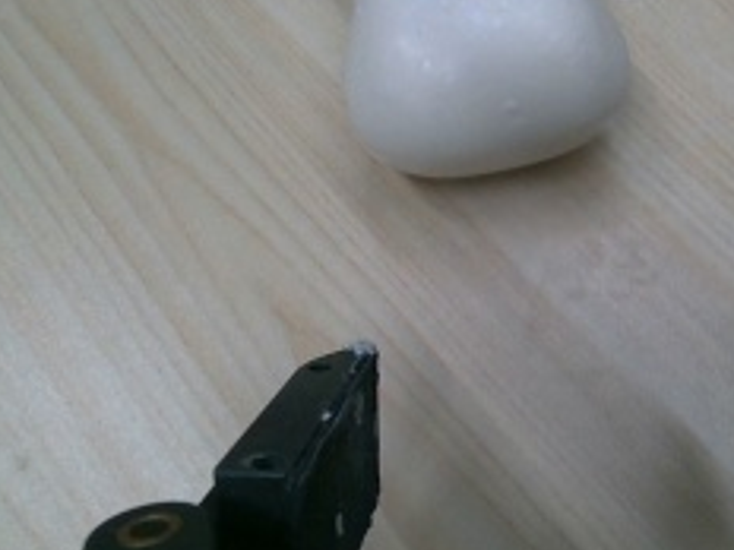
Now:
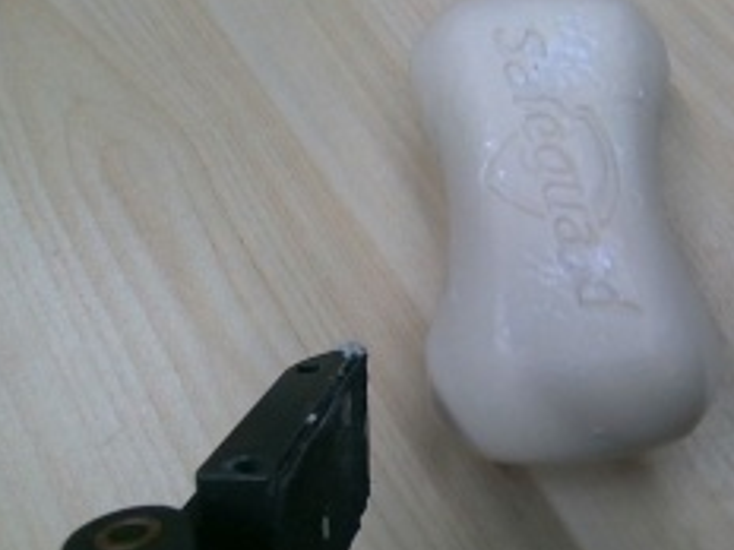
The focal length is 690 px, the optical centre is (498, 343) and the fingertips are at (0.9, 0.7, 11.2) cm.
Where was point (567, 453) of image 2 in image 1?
[488, 141]
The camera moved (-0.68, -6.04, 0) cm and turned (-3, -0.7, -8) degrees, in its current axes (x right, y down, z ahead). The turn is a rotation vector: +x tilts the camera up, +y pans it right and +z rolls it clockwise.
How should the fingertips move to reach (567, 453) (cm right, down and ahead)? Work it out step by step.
In image 1: (488, 141)
Lens distortion: small
Corrected for the turn = (488, 141) rotated by (3, 0.7, 8) degrees = (528, 102)
Shift in y = 102 - 453 = -351 px
Pixels from centre = 102 - 343 = -241 px
Depth = (focal length * move down - pixels from centre * move ahead) / shift = (690 * (-6.04) - (-241) * 0) / (-351) = (-4167.6 - 0) / (-351) = -4167.6 / (-351) = 11.9 cm
Right of the camera = (x - centre x) * depth / focal length = (567 - 498) * 11.9 / 690 = 1.2 cm
Down from the camera = (y - centre y) * depth / focal length = (453 - 343) * 11.9 / 690 = 1.9 cm
From the fingertips = (right, down, depth) - fingertips = (1.2, 1.9, 11.9) - (0.9, 0.7, 11.2) = (0.3, 1.2, 0.7) cm
Is that point where the fingertips would close? maybe
